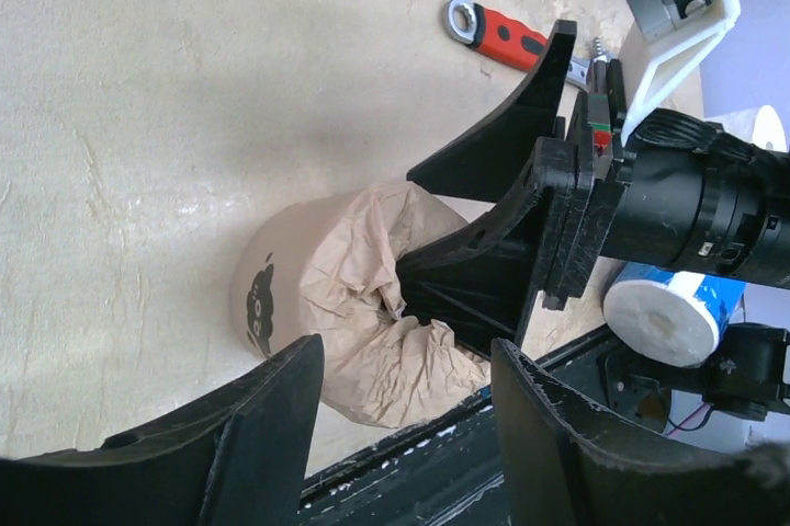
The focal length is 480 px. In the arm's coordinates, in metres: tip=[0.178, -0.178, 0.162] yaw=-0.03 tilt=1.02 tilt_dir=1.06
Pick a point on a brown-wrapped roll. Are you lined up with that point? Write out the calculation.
Brown-wrapped roll: at (309, 274)
Going straight down, the gripper lands at: (340, 329)
Offset right in the image ~ -0.012 m
Offset up in the image ~ 0.022 m
Image right, in the arm's axes = (cos(yaw), sin(yaw)) = (cos(-0.03), sin(-0.03)) = (1.000, -0.030)
Image up, in the arm's axes = (-sin(yaw), cos(yaw)) = (0.030, 1.000)
Move = offset right * image right + offset up * image up = -0.012 * (1.000, -0.030) + 0.022 * (0.030, 1.000) = (-0.011, 0.022) m
Target = tip + move = (0.178, -0.178) + (-0.011, 0.022) = (0.167, -0.156) m
Length of the move = sqrt((-0.011)**2 + 0.022**2) = 0.025 m
Lined up (within 0.02 m)? 0.025 >= 0.02, so no
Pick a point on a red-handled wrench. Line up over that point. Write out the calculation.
Red-handled wrench: at (501, 33)
Going straight down, the gripper lands at: (340, 329)
Offset right in the image ~ 0.193 m
Offset up in the image ~ 0.219 m
Image right, in the arm's axes = (cos(yaw), sin(yaw)) = (cos(-0.03), sin(-0.03)) = (1.000, -0.030)
Image up, in the arm's axes = (-sin(yaw), cos(yaw)) = (0.030, 1.000)
Move = offset right * image right + offset up * image up = 0.193 * (1.000, -0.030) + 0.219 * (0.030, 1.000) = (0.200, 0.213) m
Target = tip + move = (0.178, -0.178) + (0.200, 0.213) = (0.378, 0.035) m
Length of the move = sqrt(0.200**2 + 0.213**2) = 0.292 m
Lined up already (within 0.02 m)? 0.292 >= 0.02, so no
